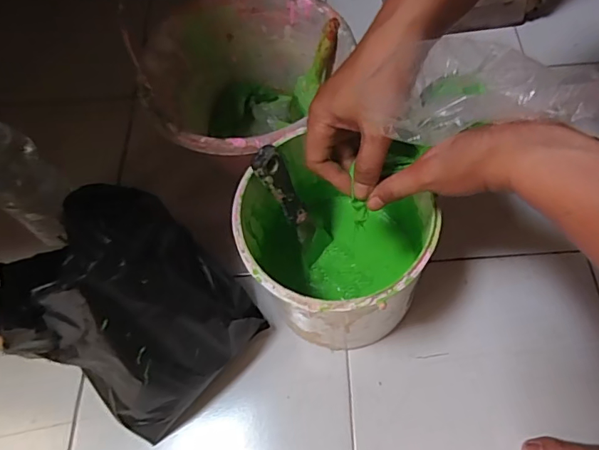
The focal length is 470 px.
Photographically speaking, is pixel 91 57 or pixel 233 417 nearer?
pixel 233 417

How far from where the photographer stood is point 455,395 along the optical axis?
510mm

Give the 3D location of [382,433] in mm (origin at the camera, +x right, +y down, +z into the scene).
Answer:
(90, 221, 509)

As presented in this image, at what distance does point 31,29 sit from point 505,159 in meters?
1.066

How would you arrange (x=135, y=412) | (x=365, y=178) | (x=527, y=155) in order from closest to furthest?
(x=527, y=155) < (x=365, y=178) < (x=135, y=412)

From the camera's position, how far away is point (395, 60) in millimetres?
309

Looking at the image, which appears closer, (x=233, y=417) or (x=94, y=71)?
(x=233, y=417)

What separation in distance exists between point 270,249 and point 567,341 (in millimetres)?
359

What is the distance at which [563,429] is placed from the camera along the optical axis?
0.480 metres

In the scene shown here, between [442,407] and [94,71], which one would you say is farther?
[94,71]

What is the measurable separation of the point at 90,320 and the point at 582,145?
39.3 centimetres

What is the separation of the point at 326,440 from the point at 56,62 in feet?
3.249

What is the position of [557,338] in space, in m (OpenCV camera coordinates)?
(0.286, 0.125, 0.509)

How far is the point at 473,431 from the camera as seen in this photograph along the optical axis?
497mm

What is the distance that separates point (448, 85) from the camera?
1.208 feet

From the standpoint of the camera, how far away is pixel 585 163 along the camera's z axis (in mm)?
275

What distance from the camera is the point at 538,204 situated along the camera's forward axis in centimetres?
29.1

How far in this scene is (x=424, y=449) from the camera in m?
0.500

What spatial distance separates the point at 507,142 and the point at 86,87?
3.533ft

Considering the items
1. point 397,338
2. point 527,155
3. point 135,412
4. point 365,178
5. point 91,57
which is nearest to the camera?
point 527,155

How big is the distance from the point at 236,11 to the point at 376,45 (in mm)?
353

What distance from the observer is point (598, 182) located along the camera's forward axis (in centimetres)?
26.6

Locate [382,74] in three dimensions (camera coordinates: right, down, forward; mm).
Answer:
(57, -102, 312)
